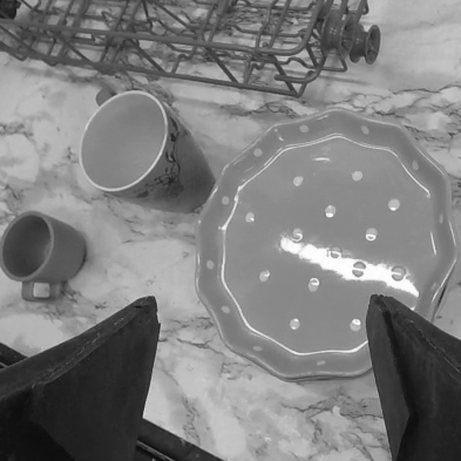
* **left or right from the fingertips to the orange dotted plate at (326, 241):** right
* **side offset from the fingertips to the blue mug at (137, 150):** 118 mm to the left
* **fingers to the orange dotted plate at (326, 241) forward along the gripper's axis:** 139 mm
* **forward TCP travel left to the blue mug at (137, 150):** 239 mm
